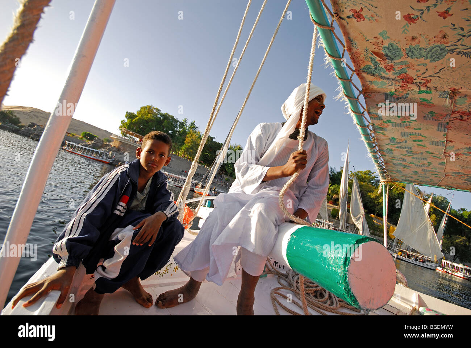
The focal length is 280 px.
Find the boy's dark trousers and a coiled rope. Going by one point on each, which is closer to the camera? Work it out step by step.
Boy's dark trousers: at (134, 255), depth ≈ 153.3 cm
Coiled rope: at (309, 295), depth ≈ 192.7 cm
Comparison: 153.3 < 192.7
Closer to the camera: boy's dark trousers
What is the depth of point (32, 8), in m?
1.124
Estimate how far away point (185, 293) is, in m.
1.641
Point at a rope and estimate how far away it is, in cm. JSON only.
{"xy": [301, 136], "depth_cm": 156.4}
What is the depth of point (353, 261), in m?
1.289
